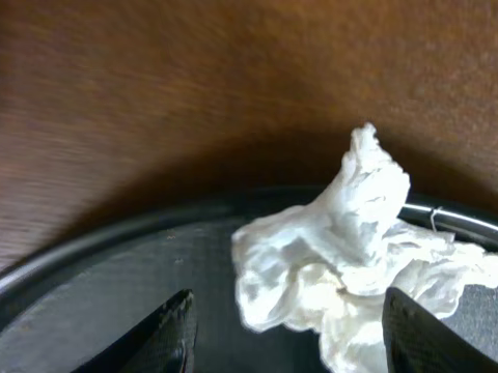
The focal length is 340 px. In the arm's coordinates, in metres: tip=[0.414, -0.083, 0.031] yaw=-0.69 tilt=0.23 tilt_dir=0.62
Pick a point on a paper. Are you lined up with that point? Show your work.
Paper: at (323, 254)
Where the gripper would land: (287, 287)
Error right in the image ~ 0.011 m
Error up in the image ~ 0.010 m
Image right, in the arm's axes = (cos(yaw), sin(yaw)) = (cos(-0.69), sin(-0.69)) = (0.771, -0.637)
Image up, in the arm's axes = (-sin(yaw), cos(yaw)) = (0.637, 0.771)
Move = error right * image right + error up * image up = 0.011 * (0.771, -0.637) + 0.010 * (0.637, 0.771) = (0.015, 0.001) m
Goal = tip + move = (0.414, -0.083) + (0.015, 0.001) = (0.429, -0.082) m
Length of the move = sqrt(0.015**2 + 0.001**2) = 0.015 m
Lined up (within 0.02 m)? 0.015 < 0.02, so yes
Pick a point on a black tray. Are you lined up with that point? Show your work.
Black tray: at (57, 307)
Where the gripper would land: (287, 287)
Error right in the image ~ -0.089 m
Error up in the image ~ -0.022 m
Image right, in the arm's axes = (cos(yaw), sin(yaw)) = (cos(-0.69), sin(-0.69)) = (0.771, -0.637)
Image up, in the arm's axes = (-sin(yaw), cos(yaw)) = (0.637, 0.771)
Move = error right * image right + error up * image up = -0.089 * (0.771, -0.637) + (-0.022) * (0.637, 0.771) = (-0.083, 0.040) m
Goal = tip + move = (0.414, -0.083) + (-0.083, 0.040) = (0.331, -0.043) m
Length of the move = sqrt((-0.083)**2 + 0.040**2) = 0.092 m
Lined up (within 0.02 m)? 0.092 >= 0.02, so no
